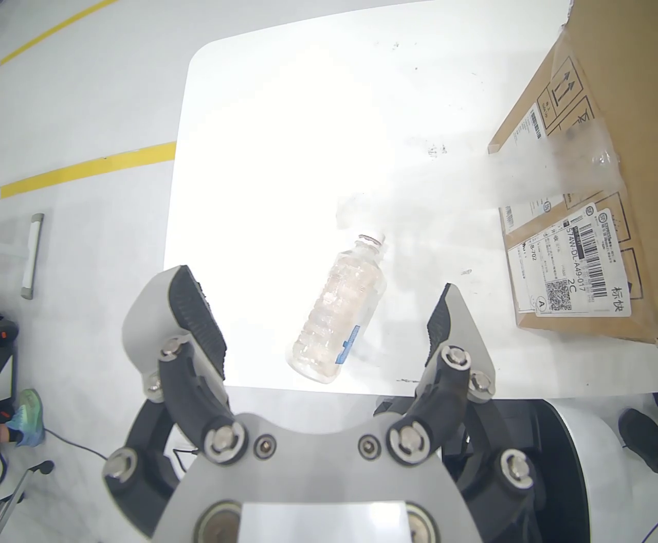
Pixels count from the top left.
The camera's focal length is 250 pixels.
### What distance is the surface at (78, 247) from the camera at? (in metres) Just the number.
1.204

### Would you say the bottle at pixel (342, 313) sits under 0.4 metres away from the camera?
yep

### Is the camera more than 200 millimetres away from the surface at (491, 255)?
yep

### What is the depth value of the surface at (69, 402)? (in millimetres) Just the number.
1093

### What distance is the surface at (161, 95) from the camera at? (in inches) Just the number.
49.0

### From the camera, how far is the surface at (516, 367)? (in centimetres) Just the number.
27.5

